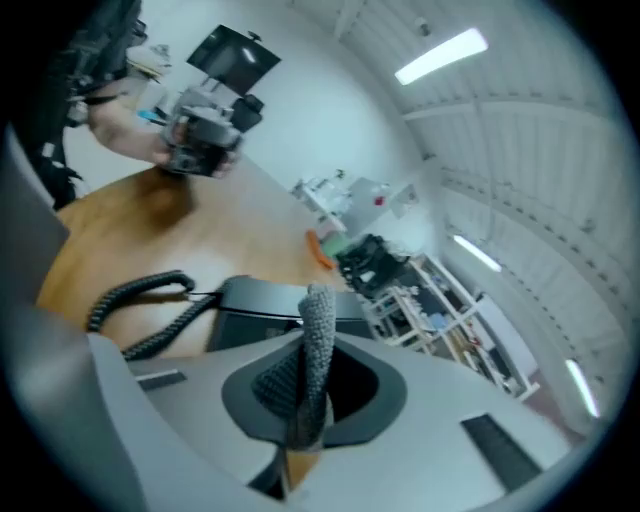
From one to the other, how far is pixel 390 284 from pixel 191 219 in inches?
79.62

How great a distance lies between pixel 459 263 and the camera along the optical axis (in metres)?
3.314

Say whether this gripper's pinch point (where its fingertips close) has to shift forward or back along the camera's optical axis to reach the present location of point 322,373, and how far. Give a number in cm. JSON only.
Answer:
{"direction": "back", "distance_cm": 3.1}

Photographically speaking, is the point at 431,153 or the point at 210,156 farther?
the point at 431,153

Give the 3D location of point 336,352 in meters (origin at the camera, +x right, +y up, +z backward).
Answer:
(0.010, -0.057, -0.080)

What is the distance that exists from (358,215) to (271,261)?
7.291 ft

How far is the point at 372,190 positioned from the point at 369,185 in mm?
126

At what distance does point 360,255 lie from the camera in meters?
2.653

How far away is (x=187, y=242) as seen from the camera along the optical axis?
0.530 feet

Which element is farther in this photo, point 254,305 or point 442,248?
point 442,248

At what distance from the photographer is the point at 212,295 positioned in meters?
0.146

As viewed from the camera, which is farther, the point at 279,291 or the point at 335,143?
the point at 335,143

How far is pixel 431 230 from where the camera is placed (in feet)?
10.718

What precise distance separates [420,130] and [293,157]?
2294 millimetres

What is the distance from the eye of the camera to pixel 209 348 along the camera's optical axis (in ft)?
0.367

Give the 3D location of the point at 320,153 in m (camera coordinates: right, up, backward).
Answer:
(0.021, 1.585, -2.075)

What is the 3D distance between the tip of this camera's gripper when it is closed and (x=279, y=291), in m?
0.083

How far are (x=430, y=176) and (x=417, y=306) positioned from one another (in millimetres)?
2733

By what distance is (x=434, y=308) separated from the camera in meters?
2.551

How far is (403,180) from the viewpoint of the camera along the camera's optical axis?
2.511 meters

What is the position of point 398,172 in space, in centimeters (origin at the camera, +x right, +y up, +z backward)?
(147.1, 155.1, -241.1)

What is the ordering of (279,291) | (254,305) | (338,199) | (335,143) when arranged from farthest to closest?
(335,143)
(338,199)
(279,291)
(254,305)

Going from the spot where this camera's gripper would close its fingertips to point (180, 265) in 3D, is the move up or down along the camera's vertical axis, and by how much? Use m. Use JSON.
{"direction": "up", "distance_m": 0.042}

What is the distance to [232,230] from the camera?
251 mm

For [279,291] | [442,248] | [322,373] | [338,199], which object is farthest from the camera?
[442,248]

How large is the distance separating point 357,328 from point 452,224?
4536 millimetres

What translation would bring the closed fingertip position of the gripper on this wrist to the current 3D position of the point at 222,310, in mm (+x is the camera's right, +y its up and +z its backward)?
(-92, -3, -29)
